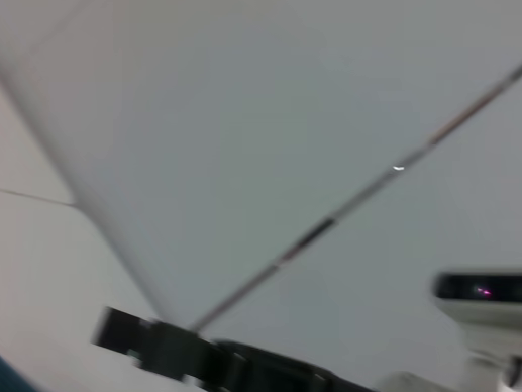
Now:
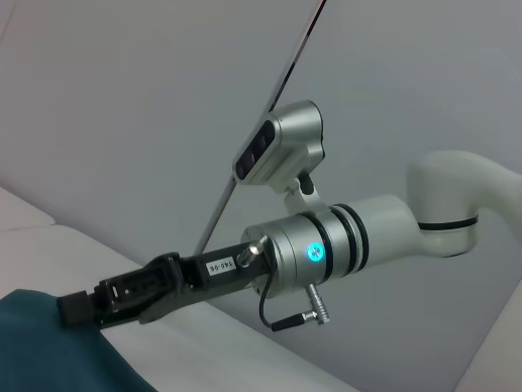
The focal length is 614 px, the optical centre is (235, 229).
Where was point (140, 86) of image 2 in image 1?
[234, 85]
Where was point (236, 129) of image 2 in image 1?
[326, 184]
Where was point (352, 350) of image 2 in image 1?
out of view
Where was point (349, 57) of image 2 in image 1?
[508, 157]
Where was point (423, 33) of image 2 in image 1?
out of view
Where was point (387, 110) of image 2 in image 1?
out of view
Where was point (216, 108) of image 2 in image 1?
[313, 149]
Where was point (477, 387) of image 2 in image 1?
out of view
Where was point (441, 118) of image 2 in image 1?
out of view
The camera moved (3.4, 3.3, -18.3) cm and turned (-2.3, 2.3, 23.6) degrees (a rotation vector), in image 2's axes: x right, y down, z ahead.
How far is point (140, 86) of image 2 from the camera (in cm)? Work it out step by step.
In image 1: (234, 85)
Lens distortion: small
Corrected for the turn = (234, 85) rotated by (2.3, -2.3, -23.6) degrees = (147, 77)
Shift in y = 77 - 86 = -9 px, too small to triangulate
Depth ≈ 81.7 cm
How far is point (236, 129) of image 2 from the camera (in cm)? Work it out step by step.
In image 1: (326, 184)
Lens distortion: small
Corrected for the turn = (326, 184) rotated by (2.3, -2.3, -23.6) degrees = (271, 132)
Shift in x = 271 - 236 = 35 px
Pixels from centre = 271 - 235 = 36 px
Depth = (focal length * move right - pixels from centre * move ahead) / shift = (614 * 3.4 - 36 * (-18.3)) / 35 = (2087.6 - (-658.8)) / 35 = 2746.4 / 35 = 78.5 cm
